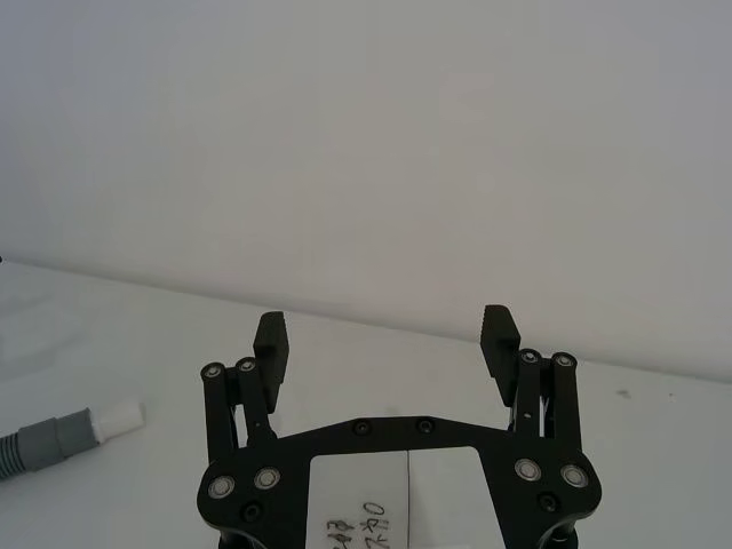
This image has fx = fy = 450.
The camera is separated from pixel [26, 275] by 47 cm.
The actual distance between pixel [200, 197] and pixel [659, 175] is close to 41 cm.
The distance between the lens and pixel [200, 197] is 45 cm.
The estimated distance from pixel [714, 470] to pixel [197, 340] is 41 cm.
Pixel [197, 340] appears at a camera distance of 40 cm.
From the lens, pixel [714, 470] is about 31 cm away.
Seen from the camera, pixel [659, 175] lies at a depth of 35 cm.
